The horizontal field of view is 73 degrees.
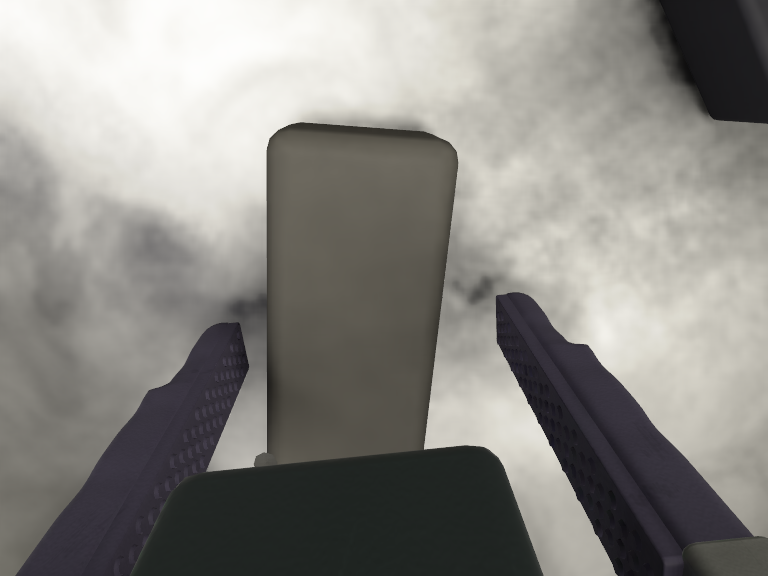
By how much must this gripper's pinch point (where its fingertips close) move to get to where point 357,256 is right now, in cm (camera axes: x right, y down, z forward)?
(-0.3, -2.2, -3.0)

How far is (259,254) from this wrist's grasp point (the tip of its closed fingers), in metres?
0.047

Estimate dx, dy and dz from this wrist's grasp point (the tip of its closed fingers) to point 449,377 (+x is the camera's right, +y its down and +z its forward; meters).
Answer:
(0.029, 0.020, 0.031)

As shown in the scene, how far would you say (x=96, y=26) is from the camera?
0.151 meters

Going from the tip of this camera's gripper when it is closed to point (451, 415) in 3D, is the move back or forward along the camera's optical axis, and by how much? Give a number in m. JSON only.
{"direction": "forward", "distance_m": 0.037}

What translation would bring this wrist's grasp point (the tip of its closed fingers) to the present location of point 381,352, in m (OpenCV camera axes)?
(0.004, 0.004, -0.019)

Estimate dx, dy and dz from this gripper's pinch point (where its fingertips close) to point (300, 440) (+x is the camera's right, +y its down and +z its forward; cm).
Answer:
(-2.1, 3.2, -1.1)

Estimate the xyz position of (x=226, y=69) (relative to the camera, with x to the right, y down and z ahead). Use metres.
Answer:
(-0.048, -0.066, 0.157)

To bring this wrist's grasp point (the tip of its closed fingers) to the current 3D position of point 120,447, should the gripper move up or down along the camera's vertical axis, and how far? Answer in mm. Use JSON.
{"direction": "down", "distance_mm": 19}

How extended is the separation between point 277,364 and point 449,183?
0.228 ft

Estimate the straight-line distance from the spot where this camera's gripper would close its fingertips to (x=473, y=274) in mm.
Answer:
44

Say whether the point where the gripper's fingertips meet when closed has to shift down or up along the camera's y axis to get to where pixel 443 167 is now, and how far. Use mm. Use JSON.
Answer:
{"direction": "up", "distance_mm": 45}

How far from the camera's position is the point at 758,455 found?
22.1cm

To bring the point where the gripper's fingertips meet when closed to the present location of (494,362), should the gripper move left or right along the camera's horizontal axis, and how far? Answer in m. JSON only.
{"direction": "right", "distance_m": 0.046}

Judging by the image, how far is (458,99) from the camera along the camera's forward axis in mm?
164

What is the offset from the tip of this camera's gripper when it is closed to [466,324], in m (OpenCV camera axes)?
(0.035, -0.001, 0.023)

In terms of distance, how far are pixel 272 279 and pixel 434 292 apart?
1.75 inches

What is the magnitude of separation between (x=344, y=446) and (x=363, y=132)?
92mm

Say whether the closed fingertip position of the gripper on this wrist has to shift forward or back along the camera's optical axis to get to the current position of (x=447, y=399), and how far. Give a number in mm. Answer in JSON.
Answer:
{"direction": "forward", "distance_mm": 34}

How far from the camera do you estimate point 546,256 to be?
18.4 cm
